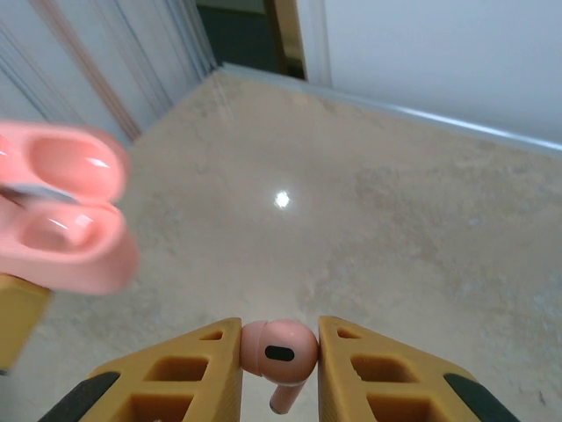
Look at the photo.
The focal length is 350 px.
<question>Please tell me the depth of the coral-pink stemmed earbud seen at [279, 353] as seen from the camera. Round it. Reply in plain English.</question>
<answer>From the lens, the coral-pink stemmed earbud seen at [279, 353] is about 8 cm away.</answer>
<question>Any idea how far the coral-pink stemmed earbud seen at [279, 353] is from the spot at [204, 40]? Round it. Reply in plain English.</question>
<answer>Between the coral-pink stemmed earbud seen at [279, 353] and the spot at [204, 40], the distance is 86 cm.</answer>
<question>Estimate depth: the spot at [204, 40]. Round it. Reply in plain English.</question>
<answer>From the viewpoint of this photo, the spot at [204, 40] is 81 cm away.</answer>
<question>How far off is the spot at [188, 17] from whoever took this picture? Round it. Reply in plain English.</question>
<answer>The spot at [188, 17] has a depth from the camera of 75 cm.</answer>
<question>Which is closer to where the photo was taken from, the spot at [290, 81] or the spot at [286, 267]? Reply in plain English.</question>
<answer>When the spot at [290, 81] and the spot at [286, 267] are compared by distance to the camera, the closer is the spot at [286, 267].</answer>
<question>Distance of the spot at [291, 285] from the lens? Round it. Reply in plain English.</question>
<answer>The distance from the camera to the spot at [291, 285] is 46 cm.</answer>
